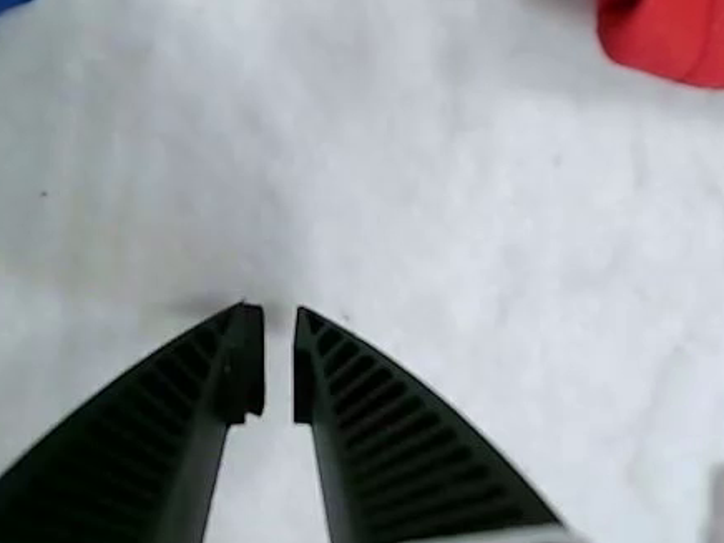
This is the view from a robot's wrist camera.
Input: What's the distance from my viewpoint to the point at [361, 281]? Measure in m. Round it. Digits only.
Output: 0.13
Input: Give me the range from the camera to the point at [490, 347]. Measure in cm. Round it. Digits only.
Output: 13
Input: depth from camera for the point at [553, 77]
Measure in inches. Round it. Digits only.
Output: 5
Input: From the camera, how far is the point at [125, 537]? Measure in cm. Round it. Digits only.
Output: 8
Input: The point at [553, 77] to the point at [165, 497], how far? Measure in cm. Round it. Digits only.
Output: 8
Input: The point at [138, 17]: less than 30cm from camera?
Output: Yes
